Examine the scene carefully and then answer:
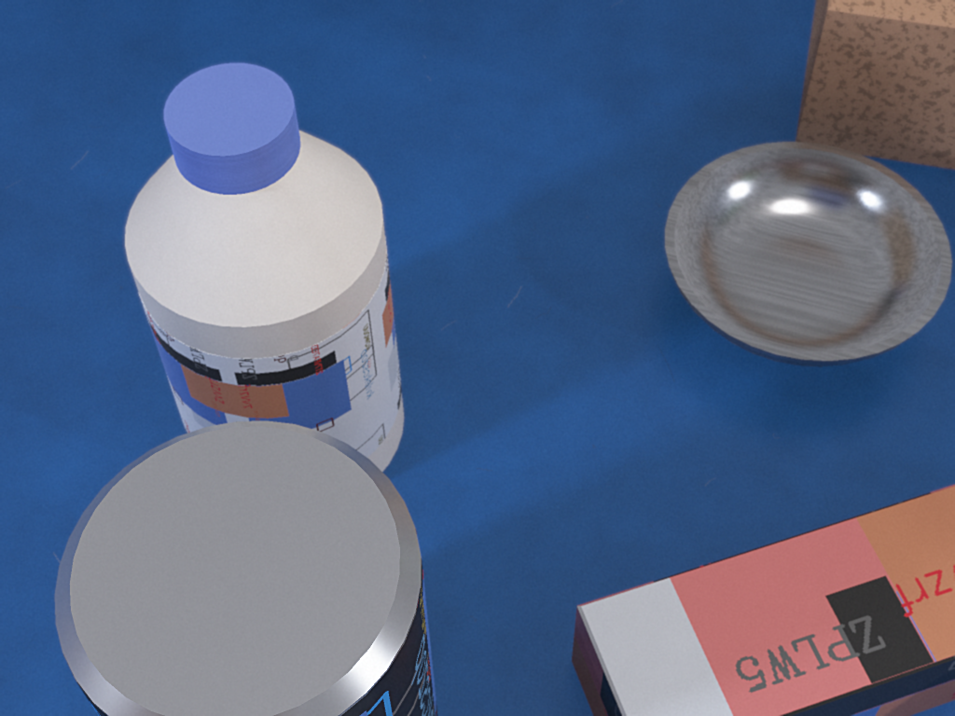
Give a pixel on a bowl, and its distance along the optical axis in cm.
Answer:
[808,253], 46.4 cm

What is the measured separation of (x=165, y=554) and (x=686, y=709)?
134mm

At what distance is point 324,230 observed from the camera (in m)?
0.341

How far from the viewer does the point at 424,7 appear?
54.1 cm

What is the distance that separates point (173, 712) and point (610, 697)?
124mm

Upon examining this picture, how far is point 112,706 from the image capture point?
269 millimetres

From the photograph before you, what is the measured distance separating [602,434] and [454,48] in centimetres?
17.7

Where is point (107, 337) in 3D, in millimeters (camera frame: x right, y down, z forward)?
(-119, -7, 453)

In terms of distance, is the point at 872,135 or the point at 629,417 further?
the point at 872,135

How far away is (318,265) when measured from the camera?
1.118 feet

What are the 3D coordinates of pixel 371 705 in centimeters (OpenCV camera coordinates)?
(-2.1, 6.8, 27.8)

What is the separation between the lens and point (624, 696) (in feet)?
1.126

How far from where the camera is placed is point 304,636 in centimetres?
27.4

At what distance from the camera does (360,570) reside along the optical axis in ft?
0.926

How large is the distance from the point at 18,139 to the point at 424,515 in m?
0.213

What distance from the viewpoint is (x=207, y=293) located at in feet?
1.109

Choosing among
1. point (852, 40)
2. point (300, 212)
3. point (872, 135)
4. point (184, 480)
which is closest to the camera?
point (184, 480)

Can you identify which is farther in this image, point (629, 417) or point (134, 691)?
point (629, 417)
